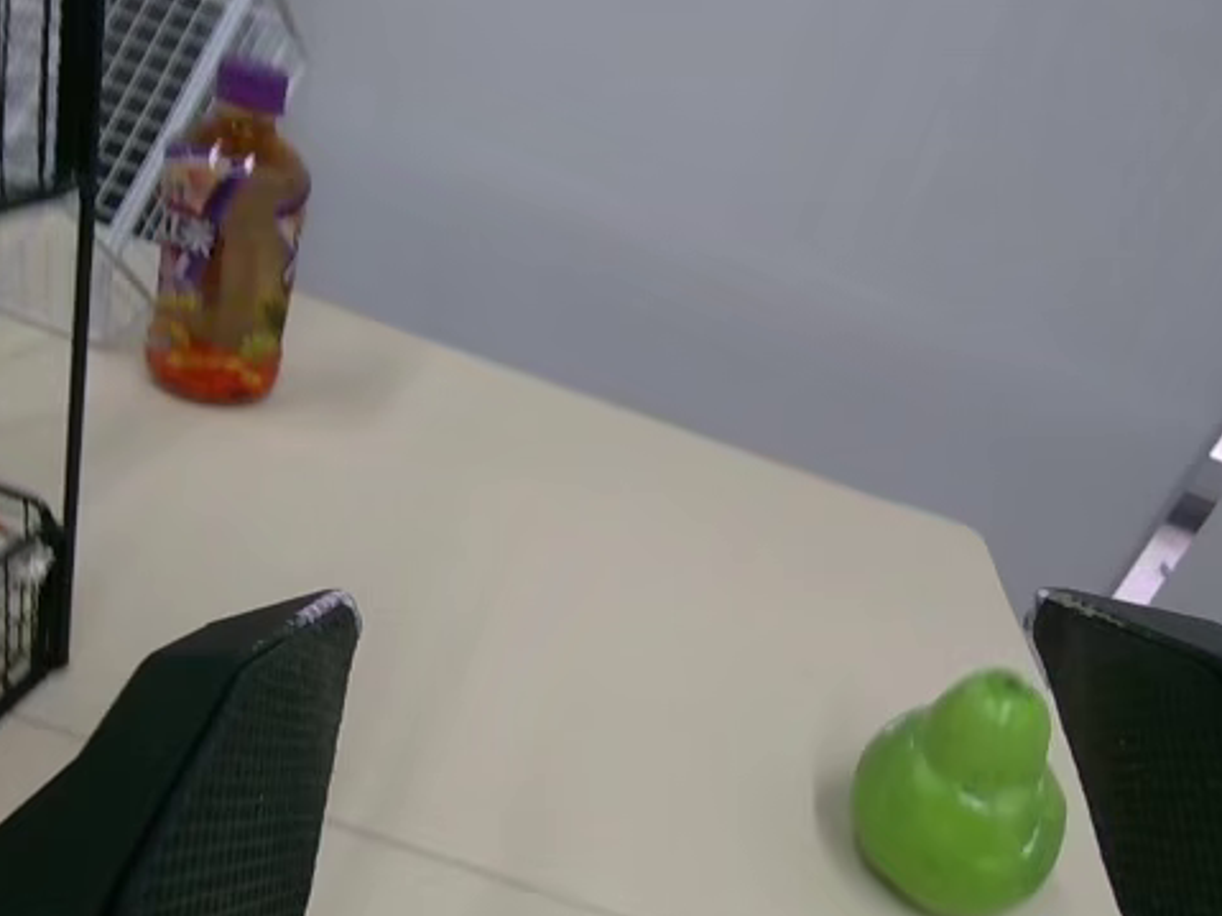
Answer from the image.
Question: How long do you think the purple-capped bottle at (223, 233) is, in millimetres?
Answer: Maybe 151mm.

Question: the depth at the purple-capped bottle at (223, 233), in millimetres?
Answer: Its depth is about 430mm.

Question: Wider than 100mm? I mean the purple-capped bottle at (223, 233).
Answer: no

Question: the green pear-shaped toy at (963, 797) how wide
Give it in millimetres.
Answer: Around 69mm across.

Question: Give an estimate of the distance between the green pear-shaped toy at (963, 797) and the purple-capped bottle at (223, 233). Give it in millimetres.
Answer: It's about 372mm.

